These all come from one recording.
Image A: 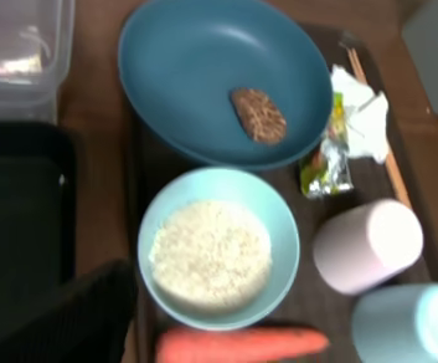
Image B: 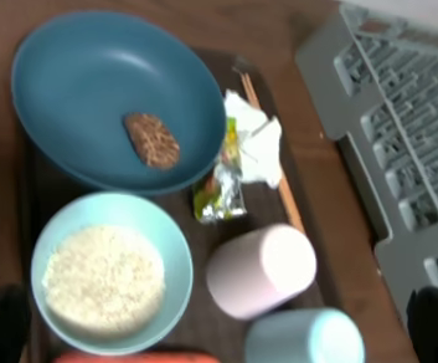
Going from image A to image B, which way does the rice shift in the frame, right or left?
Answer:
left
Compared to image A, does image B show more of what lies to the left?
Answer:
no
